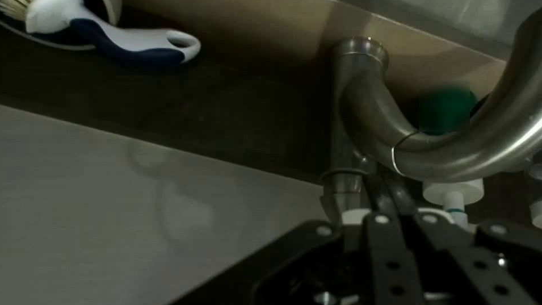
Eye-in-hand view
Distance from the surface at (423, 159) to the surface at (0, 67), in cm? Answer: 40.6 cm
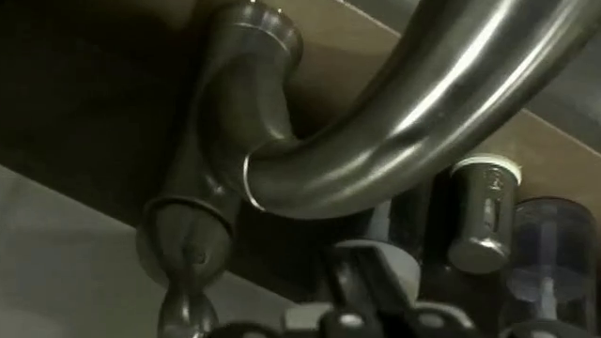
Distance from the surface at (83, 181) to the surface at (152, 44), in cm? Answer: 10.3 cm
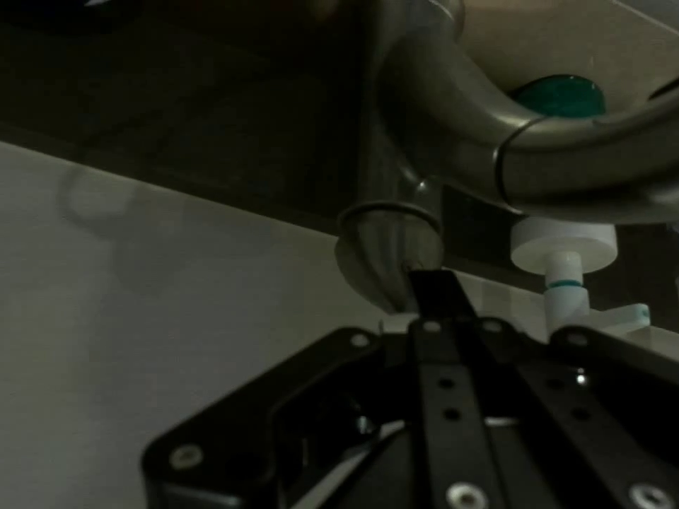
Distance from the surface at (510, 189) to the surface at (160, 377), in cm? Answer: 23.1 cm
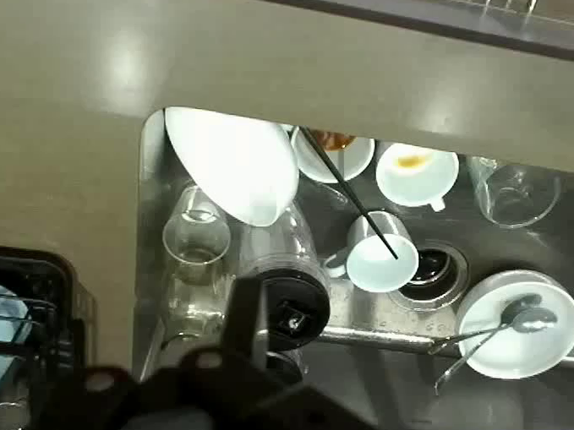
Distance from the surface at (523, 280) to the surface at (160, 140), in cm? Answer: 49.5 cm
